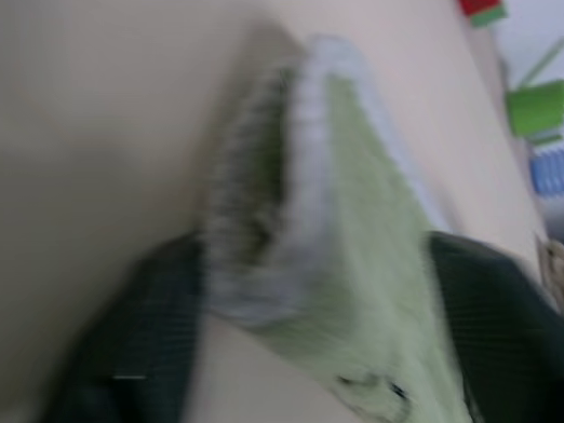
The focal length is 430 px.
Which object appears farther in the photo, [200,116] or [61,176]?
[200,116]

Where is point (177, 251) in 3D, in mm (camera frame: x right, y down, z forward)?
(-20, 8, 83)

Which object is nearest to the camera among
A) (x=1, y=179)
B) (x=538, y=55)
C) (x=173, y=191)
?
(x=1, y=179)

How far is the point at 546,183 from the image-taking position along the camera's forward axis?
2.480 feet

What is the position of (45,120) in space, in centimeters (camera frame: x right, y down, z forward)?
(-4.0, -1.6, 7.2)

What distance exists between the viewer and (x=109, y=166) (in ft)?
0.26

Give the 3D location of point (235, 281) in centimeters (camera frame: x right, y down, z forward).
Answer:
(-0.9, 1.4, 8.6)

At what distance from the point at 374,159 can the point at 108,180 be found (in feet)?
0.38

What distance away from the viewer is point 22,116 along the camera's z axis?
6.9 cm

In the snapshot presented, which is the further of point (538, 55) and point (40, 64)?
point (538, 55)

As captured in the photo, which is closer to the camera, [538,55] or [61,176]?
[61,176]

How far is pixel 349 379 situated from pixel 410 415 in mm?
47

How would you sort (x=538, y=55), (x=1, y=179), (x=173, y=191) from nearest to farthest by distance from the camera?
(x=1, y=179), (x=173, y=191), (x=538, y=55)

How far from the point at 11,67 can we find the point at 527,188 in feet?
2.54

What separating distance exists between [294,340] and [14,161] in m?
0.07

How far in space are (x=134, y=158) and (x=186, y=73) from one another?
0.03 metres

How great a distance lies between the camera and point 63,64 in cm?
7.6

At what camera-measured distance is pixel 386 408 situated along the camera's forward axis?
0.13m

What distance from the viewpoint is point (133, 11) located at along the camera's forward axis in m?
0.09

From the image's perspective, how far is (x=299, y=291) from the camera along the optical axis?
3.29 inches

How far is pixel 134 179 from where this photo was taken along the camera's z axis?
0.08 metres

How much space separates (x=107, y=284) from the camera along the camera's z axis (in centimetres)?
7.3
